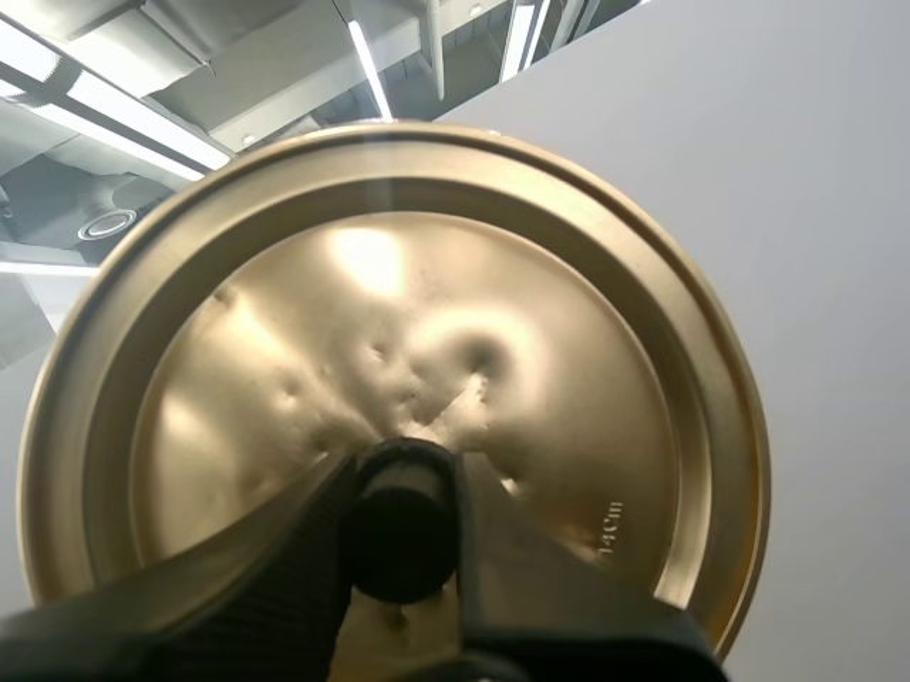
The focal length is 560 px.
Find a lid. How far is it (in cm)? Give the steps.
Location: (361, 284)
Opposite edges: (56, 348), (758, 402)
Size in the image = sqrt((758 - 56)**2 + (402 - 348)**2) = 704 px
True size ~ 17.1 cm
Distance from the camera = focal length * true size / size in the image = 560 * 17.1 / 704 = 13.6 cm
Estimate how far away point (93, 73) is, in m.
1.555
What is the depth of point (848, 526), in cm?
34.1
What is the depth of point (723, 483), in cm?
13.6
